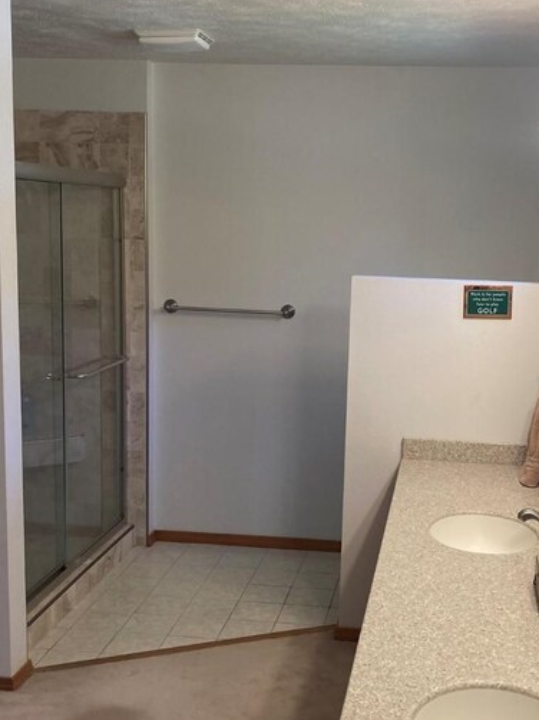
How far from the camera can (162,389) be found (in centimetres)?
445

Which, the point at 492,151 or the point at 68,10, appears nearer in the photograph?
the point at 68,10

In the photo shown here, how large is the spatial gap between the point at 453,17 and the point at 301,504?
2352mm

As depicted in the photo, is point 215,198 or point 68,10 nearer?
point 68,10

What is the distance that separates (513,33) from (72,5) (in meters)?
1.51

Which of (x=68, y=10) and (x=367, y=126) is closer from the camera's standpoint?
(x=68, y=10)

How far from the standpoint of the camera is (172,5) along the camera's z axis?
3.02m

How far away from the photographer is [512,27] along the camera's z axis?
309cm

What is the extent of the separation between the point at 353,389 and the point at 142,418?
1398mm

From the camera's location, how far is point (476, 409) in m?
3.27

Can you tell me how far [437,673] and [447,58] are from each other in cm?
280

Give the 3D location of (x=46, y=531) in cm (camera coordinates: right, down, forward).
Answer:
(-90, 69, 373)

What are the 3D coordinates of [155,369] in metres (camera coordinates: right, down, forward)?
(-0.55, 0.05, 4.43)

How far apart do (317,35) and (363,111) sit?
2.44 ft

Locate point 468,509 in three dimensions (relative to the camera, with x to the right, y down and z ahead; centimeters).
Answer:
(60, 45, 267)

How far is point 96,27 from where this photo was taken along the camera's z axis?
3.44 metres

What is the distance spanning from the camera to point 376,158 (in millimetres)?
4120

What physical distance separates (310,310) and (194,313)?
558mm

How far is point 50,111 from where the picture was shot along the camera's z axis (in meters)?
4.25

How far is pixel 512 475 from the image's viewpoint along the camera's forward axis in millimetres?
3106

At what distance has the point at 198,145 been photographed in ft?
13.9
